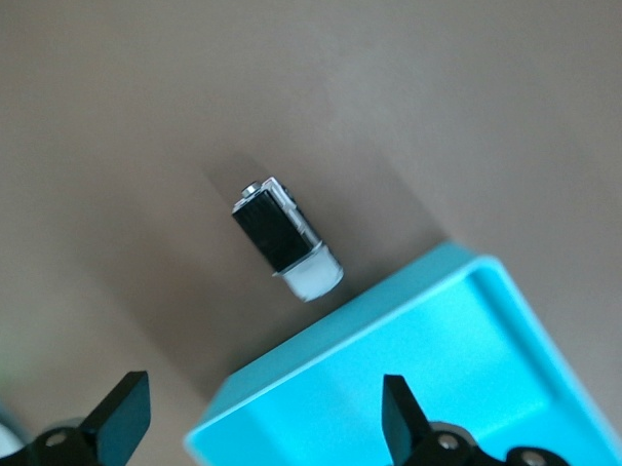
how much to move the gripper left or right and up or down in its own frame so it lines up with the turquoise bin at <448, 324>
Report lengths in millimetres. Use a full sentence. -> Aligning the claw with the turquoise bin at <448, 324> in the gripper frame takes 175 millimeters right and 60 millimeters down.
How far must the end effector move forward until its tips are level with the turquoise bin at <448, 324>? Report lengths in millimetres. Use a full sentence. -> The along-axis distance from the fingertips to the turquoise bin at <448, 324> works out to 250 millimeters.
